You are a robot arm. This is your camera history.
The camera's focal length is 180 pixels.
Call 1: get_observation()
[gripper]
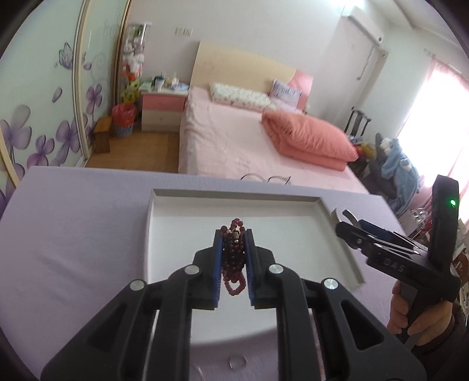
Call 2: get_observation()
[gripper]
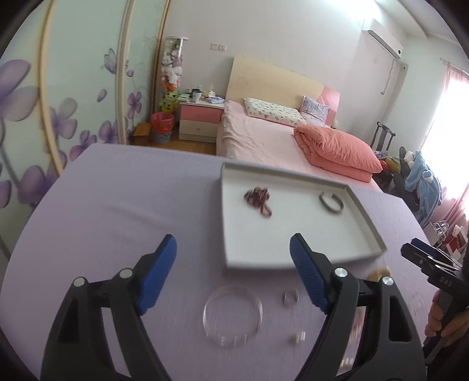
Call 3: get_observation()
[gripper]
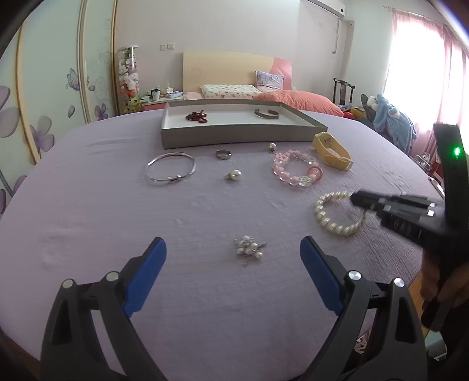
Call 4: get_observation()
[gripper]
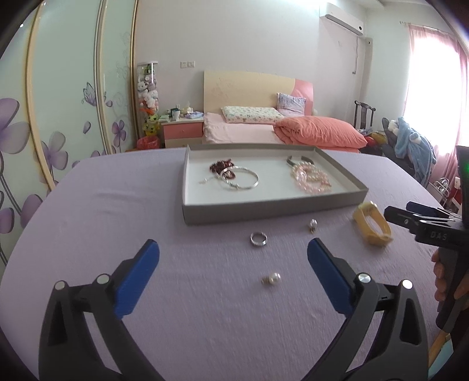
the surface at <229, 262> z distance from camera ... 190 millimeters
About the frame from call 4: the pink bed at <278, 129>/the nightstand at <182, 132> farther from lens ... The nightstand
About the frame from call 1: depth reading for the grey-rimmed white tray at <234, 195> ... 294 millimeters
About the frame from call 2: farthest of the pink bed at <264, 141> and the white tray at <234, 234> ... The pink bed
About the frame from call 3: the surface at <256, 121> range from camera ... 396 millimeters
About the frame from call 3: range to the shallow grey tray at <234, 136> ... 286 millimeters
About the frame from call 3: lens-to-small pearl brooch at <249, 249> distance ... 143 millimeters
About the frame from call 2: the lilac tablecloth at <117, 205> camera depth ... 247 millimeters
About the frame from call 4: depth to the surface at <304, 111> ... 2142 millimeters
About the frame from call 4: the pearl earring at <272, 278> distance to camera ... 167 millimeters
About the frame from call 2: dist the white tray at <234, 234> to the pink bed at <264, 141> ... 1142 millimeters
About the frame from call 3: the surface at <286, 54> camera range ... 1931 millimeters
